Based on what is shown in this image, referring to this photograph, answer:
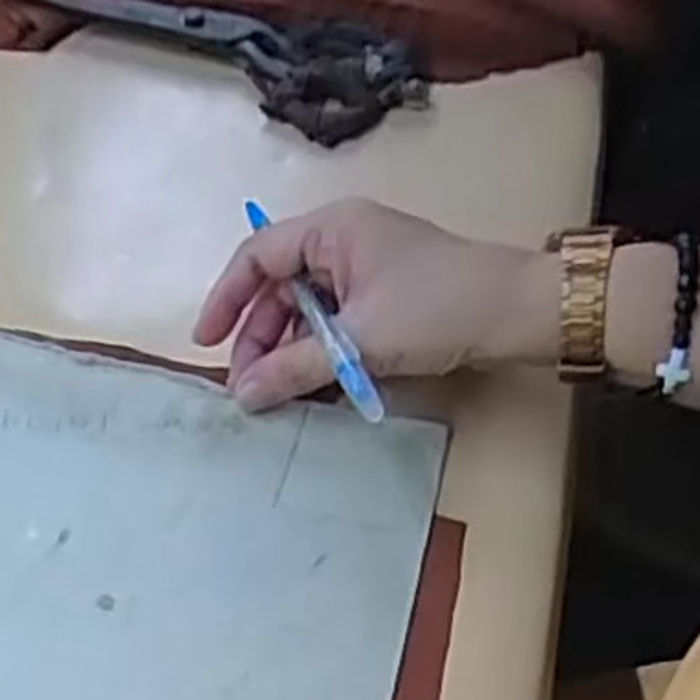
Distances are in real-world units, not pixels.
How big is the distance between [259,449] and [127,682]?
0.109 metres

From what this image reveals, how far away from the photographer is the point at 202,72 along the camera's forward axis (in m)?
0.647

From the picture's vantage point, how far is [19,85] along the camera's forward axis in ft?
1.938

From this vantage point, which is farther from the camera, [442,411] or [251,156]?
[251,156]

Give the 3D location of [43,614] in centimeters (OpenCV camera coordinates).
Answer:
(-10.9, 9.3, 40.7)

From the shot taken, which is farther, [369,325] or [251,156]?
[251,156]

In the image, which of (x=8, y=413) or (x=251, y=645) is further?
(x=8, y=413)

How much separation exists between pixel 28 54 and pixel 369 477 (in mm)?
325

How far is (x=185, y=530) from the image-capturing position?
1.421 feet

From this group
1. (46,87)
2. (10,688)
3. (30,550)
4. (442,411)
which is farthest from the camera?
(46,87)

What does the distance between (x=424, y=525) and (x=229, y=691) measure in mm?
98

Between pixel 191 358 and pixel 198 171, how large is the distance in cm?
12.7

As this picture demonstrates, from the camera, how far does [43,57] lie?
63.3 centimetres

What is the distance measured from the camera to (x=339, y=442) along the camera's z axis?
471 mm

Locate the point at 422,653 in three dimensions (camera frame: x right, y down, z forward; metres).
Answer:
(0.025, 0.104, 0.400)

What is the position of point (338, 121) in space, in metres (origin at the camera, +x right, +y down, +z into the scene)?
(-0.007, -0.114, 0.605)

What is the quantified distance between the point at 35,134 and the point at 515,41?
26.0 cm

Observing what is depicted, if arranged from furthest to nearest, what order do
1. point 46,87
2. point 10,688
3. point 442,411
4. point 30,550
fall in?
point 46,87 → point 442,411 → point 30,550 → point 10,688

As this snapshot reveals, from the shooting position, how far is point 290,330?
490 mm

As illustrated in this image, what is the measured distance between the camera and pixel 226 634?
40.4cm

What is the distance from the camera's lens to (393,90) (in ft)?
2.010

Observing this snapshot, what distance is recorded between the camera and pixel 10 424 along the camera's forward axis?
0.463 metres

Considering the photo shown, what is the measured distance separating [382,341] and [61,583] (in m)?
0.147
